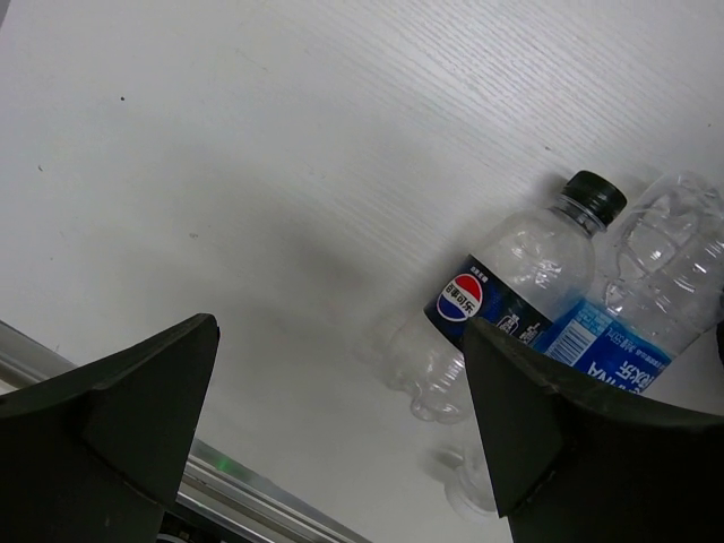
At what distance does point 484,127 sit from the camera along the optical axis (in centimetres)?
24.8

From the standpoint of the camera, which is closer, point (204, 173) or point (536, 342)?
point (536, 342)

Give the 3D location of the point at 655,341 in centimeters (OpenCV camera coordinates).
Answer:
(14.9, 3.2, 21.7)

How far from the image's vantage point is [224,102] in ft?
0.842

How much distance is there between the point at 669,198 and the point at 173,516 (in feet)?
1.308

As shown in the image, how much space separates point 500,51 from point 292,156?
0.128 m

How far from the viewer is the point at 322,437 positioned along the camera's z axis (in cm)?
31.2

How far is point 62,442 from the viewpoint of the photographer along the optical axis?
0.073m

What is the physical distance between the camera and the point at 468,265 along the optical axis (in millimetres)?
235

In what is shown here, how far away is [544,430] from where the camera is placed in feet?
0.281

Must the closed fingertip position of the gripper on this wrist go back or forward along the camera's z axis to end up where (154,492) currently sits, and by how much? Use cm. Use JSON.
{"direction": "back", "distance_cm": 4.3}

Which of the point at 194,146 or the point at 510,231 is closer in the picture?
the point at 510,231

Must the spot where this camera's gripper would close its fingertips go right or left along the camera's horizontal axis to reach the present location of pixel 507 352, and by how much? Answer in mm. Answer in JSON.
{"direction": "right", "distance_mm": 43}

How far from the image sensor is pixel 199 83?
255 millimetres

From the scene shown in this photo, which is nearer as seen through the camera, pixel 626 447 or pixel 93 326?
pixel 626 447

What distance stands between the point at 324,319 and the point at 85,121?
190 millimetres

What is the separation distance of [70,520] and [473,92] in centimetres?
24.9

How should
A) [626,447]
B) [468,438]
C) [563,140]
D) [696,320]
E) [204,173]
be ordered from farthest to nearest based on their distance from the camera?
1. [468,438]
2. [204,173]
3. [563,140]
4. [696,320]
5. [626,447]

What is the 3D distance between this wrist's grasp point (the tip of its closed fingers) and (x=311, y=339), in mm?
147

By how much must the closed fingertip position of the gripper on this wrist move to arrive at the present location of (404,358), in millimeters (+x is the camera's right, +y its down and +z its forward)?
(33, 28, 92)

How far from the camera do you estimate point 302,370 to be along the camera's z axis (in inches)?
11.79

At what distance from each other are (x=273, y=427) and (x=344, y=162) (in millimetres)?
189

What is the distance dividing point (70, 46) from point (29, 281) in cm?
15.4

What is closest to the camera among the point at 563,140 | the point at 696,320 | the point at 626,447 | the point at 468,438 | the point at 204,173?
the point at 626,447

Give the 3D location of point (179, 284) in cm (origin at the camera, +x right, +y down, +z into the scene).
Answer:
(-11.4, 0.6, 29.1)

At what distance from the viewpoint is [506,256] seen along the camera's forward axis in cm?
22.4

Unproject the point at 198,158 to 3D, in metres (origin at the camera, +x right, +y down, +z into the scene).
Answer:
(-0.094, -0.071, 0.267)
